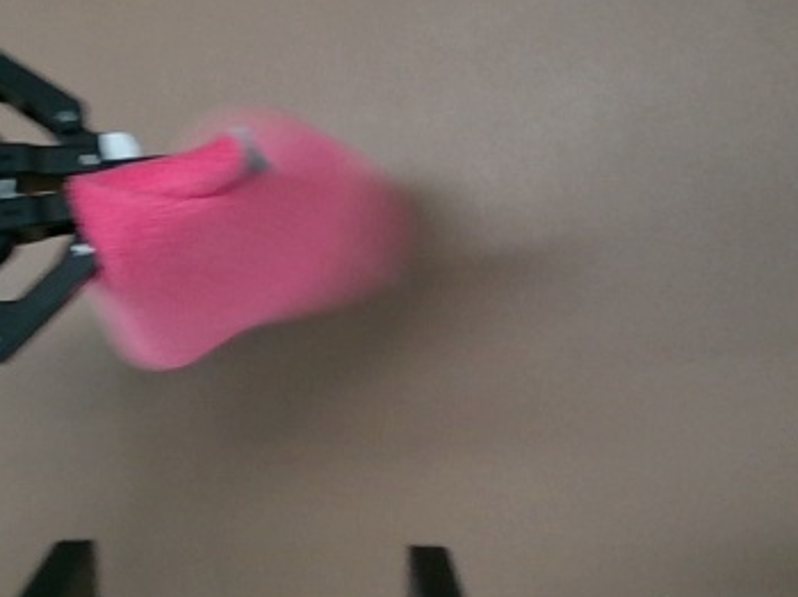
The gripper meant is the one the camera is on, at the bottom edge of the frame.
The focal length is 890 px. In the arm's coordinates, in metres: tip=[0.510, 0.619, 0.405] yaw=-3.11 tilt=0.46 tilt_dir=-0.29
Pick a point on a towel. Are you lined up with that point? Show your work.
Towel: pixel (229, 254)
Spot straight below the gripper: (577, 378)
Offset right in the picture ≈ -0.106 m
Offset up in the picture ≈ 0.071 m
Picture right, in the arm's axes = (cos(yaw), sin(yaw)) = (cos(-3.11), sin(-3.11)) = (-1.000, -0.032)
Picture up, in the arm's axes = (-sin(yaw), cos(yaw)) = (0.032, -1.000)
Move = offset right · picture right + offset up · picture up = -0.106 · (-1.000, -0.032) + 0.071 · (0.032, -1.000) = (0.108, -0.068) m
New position = tip + move = (0.510, 0.619) + (0.108, -0.068) = (0.618, 0.551) m
Distance to move = √(0.108² + (-0.068)²) = 0.128 m
Lined up (within 0.02 m)? 0.128 ≥ 0.02, so no
